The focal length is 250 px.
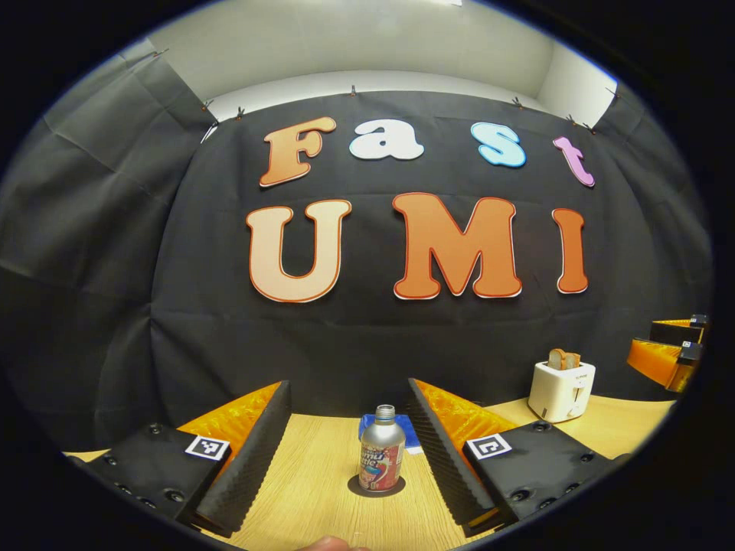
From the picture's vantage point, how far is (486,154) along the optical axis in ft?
2.19

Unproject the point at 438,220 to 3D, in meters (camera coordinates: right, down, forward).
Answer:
(0.187, -0.164, 0.607)

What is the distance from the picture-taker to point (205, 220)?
0.66 metres

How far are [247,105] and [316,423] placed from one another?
68.06 inches

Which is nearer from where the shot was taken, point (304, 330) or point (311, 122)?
point (304, 330)

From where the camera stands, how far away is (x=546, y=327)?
544 mm

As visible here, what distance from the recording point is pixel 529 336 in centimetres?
54.3

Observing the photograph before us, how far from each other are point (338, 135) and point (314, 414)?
1.03 metres

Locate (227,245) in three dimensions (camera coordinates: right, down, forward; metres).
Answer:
(-0.425, -0.108, 0.652)

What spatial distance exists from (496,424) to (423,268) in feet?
1.72

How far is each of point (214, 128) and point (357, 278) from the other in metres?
1.30

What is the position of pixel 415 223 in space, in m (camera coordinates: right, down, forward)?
(0.125, -0.150, 0.609)

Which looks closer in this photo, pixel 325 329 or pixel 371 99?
pixel 325 329

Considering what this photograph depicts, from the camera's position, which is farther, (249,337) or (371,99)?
(371,99)

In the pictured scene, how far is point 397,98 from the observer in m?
0.81

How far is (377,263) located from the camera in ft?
1.97

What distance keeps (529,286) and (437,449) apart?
2.050 ft

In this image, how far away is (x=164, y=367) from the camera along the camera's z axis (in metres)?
0.49

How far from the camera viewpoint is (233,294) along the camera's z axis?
1.975ft

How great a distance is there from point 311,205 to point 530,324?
714 mm

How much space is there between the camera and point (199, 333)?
556 mm
